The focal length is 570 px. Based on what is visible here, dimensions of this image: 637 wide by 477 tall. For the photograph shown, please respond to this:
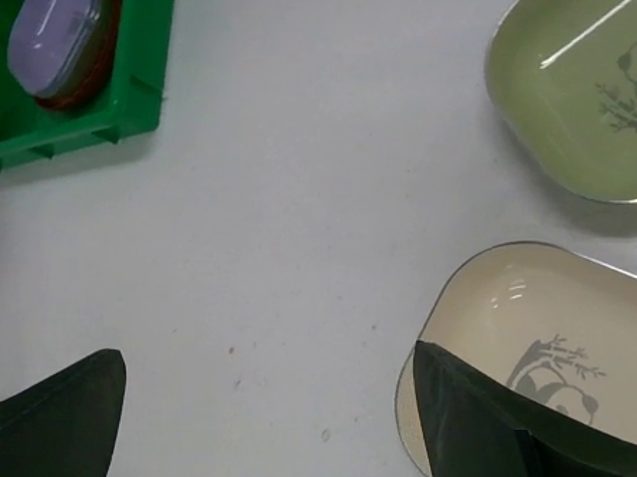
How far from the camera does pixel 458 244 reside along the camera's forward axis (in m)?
0.360

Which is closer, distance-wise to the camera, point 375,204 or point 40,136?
point 375,204

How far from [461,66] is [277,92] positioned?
155 millimetres

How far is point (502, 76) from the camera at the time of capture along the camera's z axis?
1.113 feet

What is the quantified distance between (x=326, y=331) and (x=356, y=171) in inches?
4.61

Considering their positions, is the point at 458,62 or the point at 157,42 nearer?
the point at 458,62

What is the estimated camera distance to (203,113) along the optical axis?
522 millimetres

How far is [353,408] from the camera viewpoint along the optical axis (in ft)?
1.228

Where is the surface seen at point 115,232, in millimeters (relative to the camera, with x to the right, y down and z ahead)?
(-204, -6, 561)

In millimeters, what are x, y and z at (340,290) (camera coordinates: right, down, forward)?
(15, 37, 400)

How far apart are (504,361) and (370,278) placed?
0.104 m

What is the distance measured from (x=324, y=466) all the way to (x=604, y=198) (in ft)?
0.785

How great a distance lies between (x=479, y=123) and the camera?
1.213 feet

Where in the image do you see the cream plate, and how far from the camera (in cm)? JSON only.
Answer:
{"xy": [573, 368], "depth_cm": 30.6}

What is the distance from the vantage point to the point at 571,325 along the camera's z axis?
31.0 centimetres

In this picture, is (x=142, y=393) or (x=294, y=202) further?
(x=142, y=393)

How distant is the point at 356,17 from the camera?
0.444 m

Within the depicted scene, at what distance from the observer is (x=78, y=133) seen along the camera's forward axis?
53.4cm

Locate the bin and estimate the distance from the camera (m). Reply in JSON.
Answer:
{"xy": [135, 73], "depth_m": 0.524}

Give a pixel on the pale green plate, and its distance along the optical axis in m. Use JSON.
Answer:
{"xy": [623, 80], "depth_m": 0.326}
